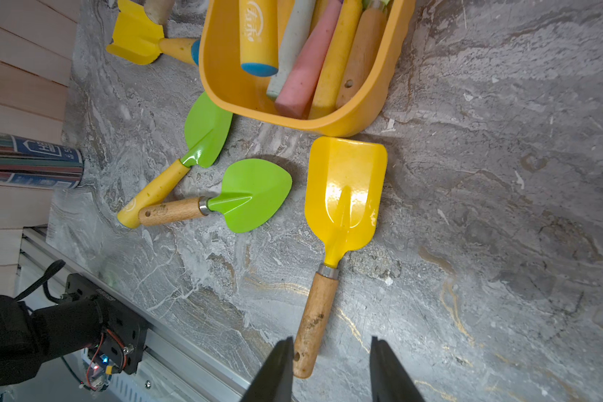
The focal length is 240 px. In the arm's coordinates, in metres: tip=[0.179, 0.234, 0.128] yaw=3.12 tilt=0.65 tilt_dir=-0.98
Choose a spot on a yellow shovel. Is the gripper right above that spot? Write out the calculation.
Yellow shovel: at (346, 163)
Spot straight below the gripper: (391, 287)
Error right in the picture ~ -0.034 m
Error up in the picture ~ 0.096 m
Picture right, in the arm's axes = (cos(yaw), sin(yaw)) = (cos(3.12), sin(3.12)) = (-1.000, 0.022)
Picture up, in the arm's axes = (-sin(yaw), cos(yaw)) = (-0.022, -1.000)
Move = error right * picture right + error up * picture up = -0.034 * (-1.000, 0.022) + 0.096 * (-0.022, -1.000) = (0.032, -0.097) m
New position = tip + move = (0.179, 0.234) + (0.032, -0.097) = (0.211, 0.137) m
Distance to move = sqrt(0.032**2 + (-0.097)**2) = 0.102 m
Lined up (within 0.02 m)? 0.102 >= 0.02, so no
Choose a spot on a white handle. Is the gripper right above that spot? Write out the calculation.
White handle: at (295, 35)
Spot straight below the gripper: (391, 287)
Error right in the picture ~ -0.078 m
Error up in the picture ~ 0.207 m
Picture right, in the arm's axes = (cos(yaw), sin(yaw)) = (cos(3.12), sin(3.12)) = (-1.000, 0.022)
Picture up, in the arm's axes = (-sin(yaw), cos(yaw)) = (-0.022, -1.000)
Move = error right * picture right + error up * picture up = -0.078 * (-1.000, 0.022) + 0.207 * (-0.022, -1.000) = (0.073, -0.209) m
New position = tip + move = (0.179, 0.234) + (0.073, -0.209) = (0.252, 0.025) m
Distance to move = sqrt(0.073**2 + (-0.209)**2) = 0.221 m
Lined up (within 0.02 m)? 0.221 >= 0.02, so no
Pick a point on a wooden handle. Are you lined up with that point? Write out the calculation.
Wooden handle: at (324, 285)
Spot straight below the gripper: (391, 287)
Error right in the picture ~ -0.052 m
Error up in the picture ~ 0.000 m
Picture right, in the arm's axes = (cos(yaw), sin(yaw)) = (cos(3.12), sin(3.12)) = (-1.000, 0.022)
Picture up, in the arm's axes = (-sin(yaw), cos(yaw)) = (-0.022, -1.000)
Move = error right * picture right + error up * picture up = -0.052 * (-1.000, 0.022) + 0.000 * (-0.022, -1.000) = (0.052, -0.001) m
New position = tip + move = (0.179, 0.234) + (0.052, -0.001) = (0.231, 0.233) m
Distance to move = sqrt(0.052**2 + (-0.001)**2) = 0.052 m
Lined up (within 0.02 m)? 0.052 >= 0.02, so no
